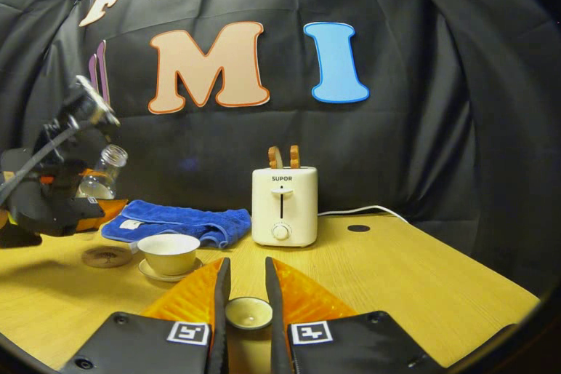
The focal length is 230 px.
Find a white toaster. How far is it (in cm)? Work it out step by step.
Position in the image: (283, 214)
Edge pixels: (251, 207), (317, 207)
Span in the image = 317 − 251 = 66 px
True span ≈ 12.2 cm
Distance = focal length × true span / span in the image = 230 × 12.2 / 66 = 42.5 cm
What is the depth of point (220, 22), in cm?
62.2
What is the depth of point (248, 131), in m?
0.633
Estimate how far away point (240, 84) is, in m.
0.618
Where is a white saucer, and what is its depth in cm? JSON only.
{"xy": [144, 267], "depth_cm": 28.1}
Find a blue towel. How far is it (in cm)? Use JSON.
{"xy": [219, 228], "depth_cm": 43.6}
